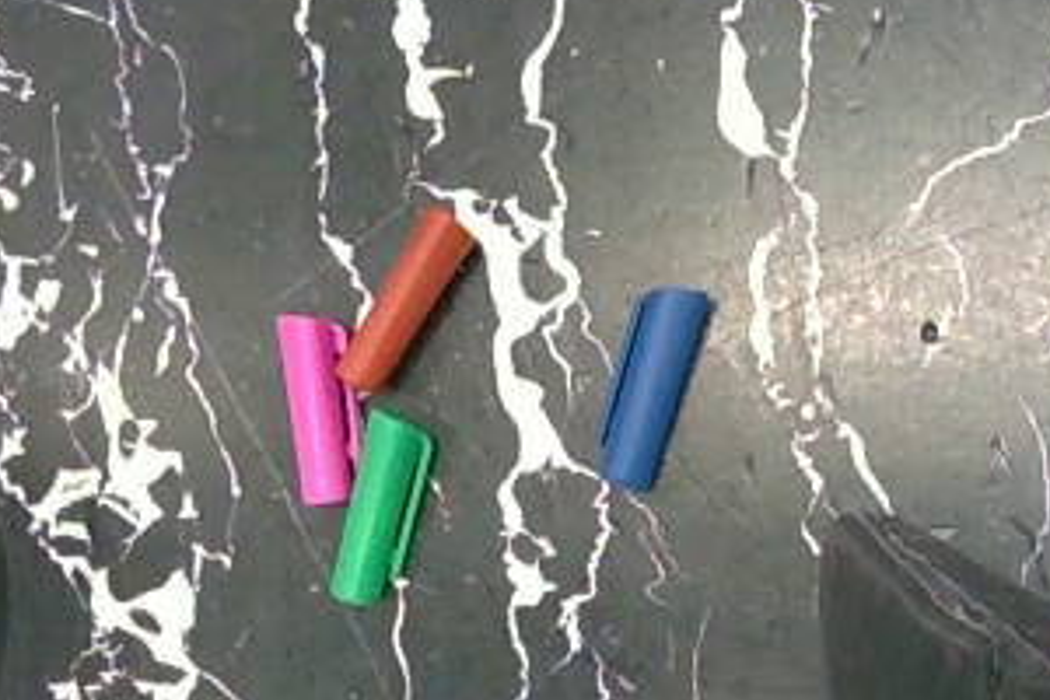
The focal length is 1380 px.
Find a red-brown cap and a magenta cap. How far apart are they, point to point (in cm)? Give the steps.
Red-brown cap: pixel (439, 243), depth ~ 28.7 cm
Magenta cap: pixel (323, 404), depth ~ 29.8 cm
Gap in the image plane ~ 4.2 cm
Depth gap = 29.8 - 28.7 = 1.1 cm
Distance = sqrt(gap in the image plane**2 + depth gap**2) = sqrt(4.2**2 + 1.1**2) = 4.3 cm
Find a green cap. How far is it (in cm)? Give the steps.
Pixel: (400, 453)
Opposite edges: (363, 603), (404, 422)
Size in pixels = sqrt((404 - 363)**2 + (603 - 422)**2) = 186 px
Physical size ~ 4.0 cm
Depth = focal length * physical size / size in pixels = 1380 * 4.0 / 186 = 29.7 cm
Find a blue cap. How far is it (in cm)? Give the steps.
Pixel: (666, 330)
Opposite edges: (616, 480), (679, 287)
Size in pixels = sqrt((679 - 616)**2 + (480 - 287)**2) = 203 px
Physical size ~ 4.0 cm
Depth = focal length * physical size / size in pixels = 1380 * 4.0 / 203 = 27.2 cm
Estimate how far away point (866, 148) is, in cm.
27.3
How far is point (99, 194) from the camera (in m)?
0.328
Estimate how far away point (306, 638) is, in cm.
30.8
